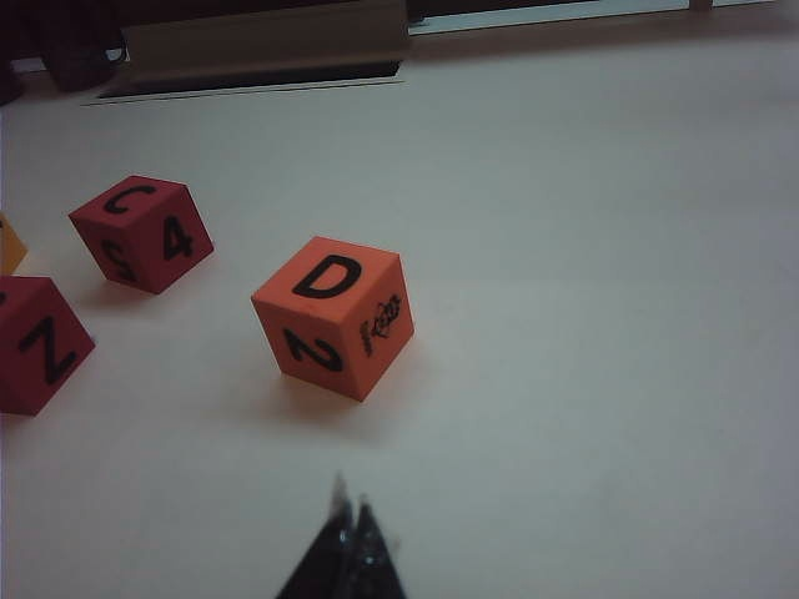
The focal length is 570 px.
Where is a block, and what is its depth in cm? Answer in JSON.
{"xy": [333, 308], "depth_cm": 24.1}
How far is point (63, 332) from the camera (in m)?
0.30
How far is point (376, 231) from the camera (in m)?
0.38
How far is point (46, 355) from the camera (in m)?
0.29
